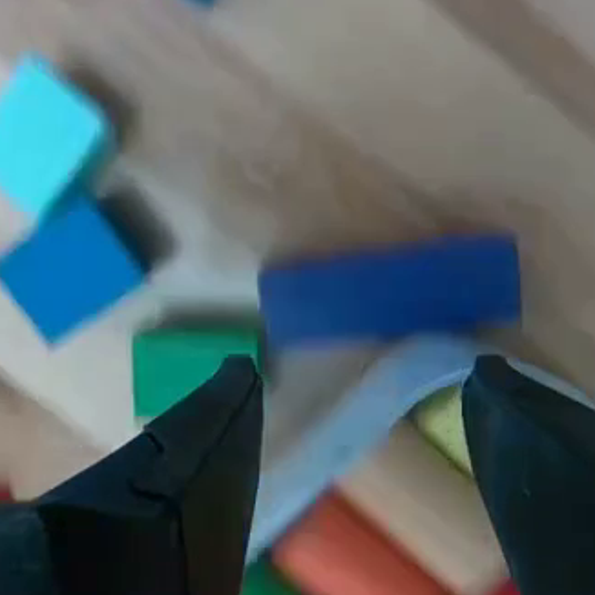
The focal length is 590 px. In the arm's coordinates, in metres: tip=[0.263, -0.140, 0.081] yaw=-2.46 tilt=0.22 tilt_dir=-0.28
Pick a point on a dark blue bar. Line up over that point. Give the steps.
Dark blue bar: pixel (391, 291)
Spot straight below the gripper: (370, 313)
Gap right in the picture ≈ 0.006 m
Gap up in the picture ≈ 0.006 m
Picture right, in the arm's axes = (cos(yaw), sin(yaw)) = (cos(-2.46), sin(-2.46)) = (-0.777, -0.630)
Picture up, in the arm's axes = (-sin(yaw), cos(yaw)) = (0.630, -0.777)
Move = gap right · picture right + gap up · picture up = 0.006 · (-0.777, -0.630) + 0.006 · (0.630, -0.777) = (-0.001, -0.008) m
New position = tip + move = (0.263, -0.140) + (-0.001, -0.008) = (0.262, -0.148) m
Distance to move = √((-0.001)² + (-0.008)²) = 0.008 m
Lined up already (within 0.02 m)? 0.008 < 0.02, so yes
